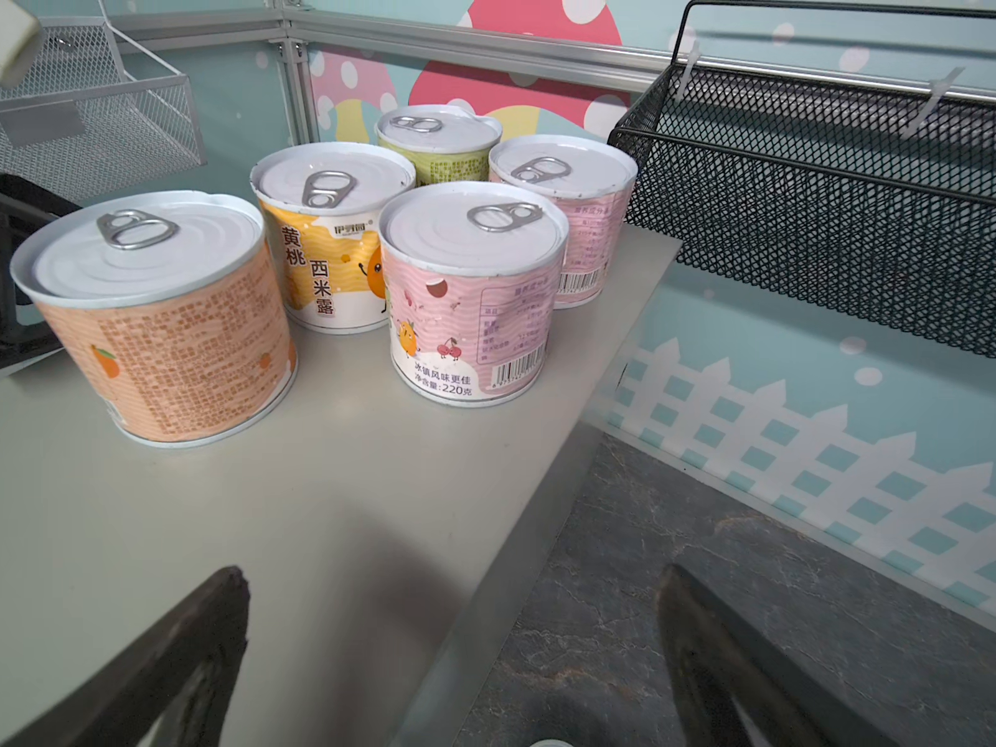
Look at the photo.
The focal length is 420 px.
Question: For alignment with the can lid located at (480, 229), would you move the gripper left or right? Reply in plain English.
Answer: Looks like right.

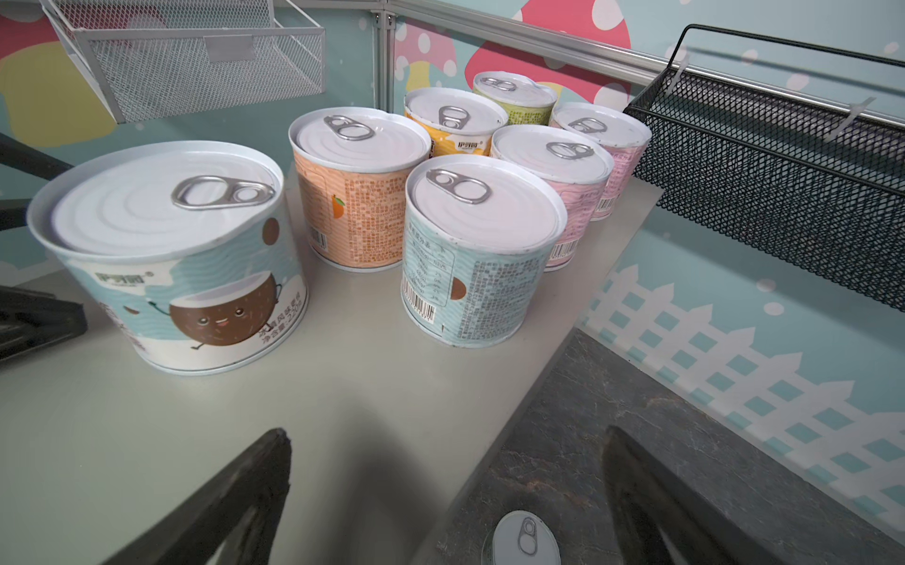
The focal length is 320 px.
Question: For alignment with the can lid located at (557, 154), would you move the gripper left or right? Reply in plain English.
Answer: Looks like right.

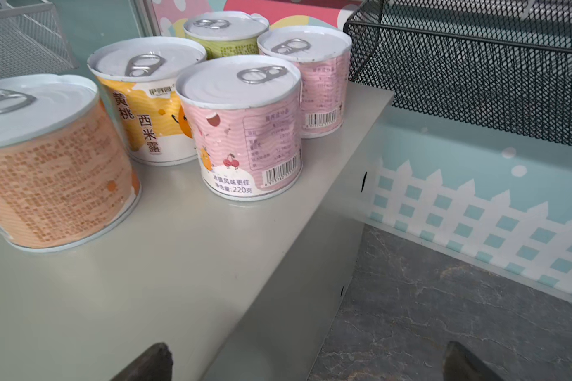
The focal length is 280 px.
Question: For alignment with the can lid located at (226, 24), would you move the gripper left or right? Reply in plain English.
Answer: Looks like left.

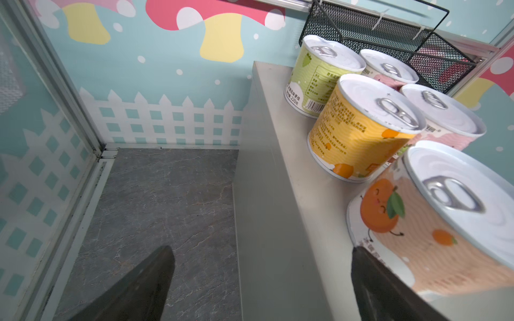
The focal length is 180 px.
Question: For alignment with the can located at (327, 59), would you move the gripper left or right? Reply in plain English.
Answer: Looks like right.

